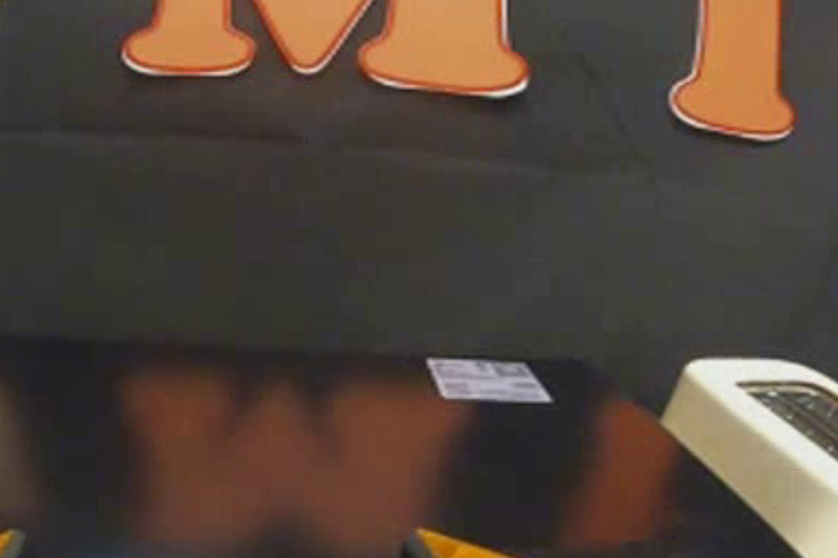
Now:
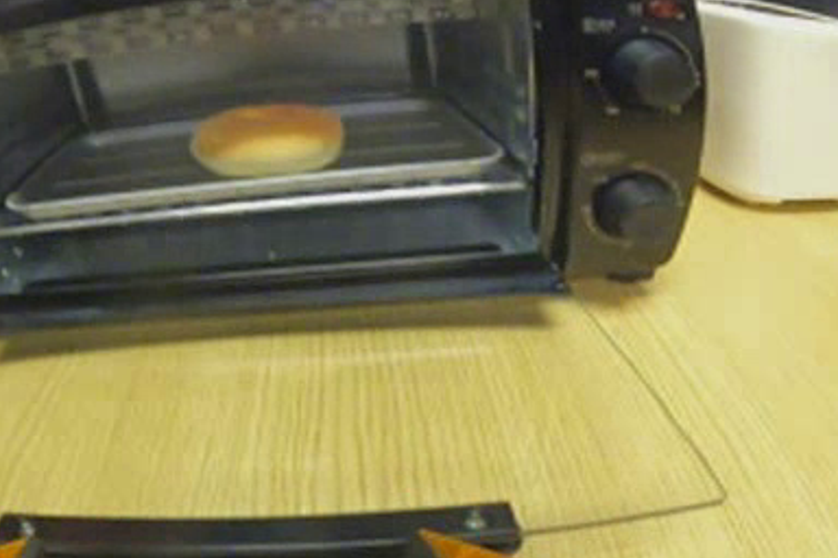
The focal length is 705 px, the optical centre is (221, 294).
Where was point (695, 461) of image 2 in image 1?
out of view
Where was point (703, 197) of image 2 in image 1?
out of view
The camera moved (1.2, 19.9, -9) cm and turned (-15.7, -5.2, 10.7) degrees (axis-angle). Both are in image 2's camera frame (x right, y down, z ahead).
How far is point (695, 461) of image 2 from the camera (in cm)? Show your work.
Same point in image 1: out of view, so can't triangulate
Depth by eye ≈ 20.8 cm
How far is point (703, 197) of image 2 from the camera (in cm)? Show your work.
Same point in image 1: out of view, so can't triangulate
Depth by eye ≈ 38.7 cm
